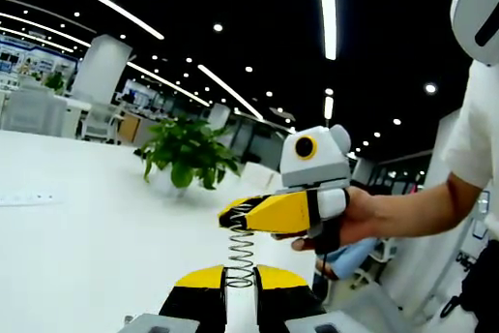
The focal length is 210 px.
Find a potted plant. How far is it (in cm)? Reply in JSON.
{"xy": [184, 147], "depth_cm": 62.4}
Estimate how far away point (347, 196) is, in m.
0.166
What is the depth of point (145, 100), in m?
5.600
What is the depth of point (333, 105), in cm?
434.4
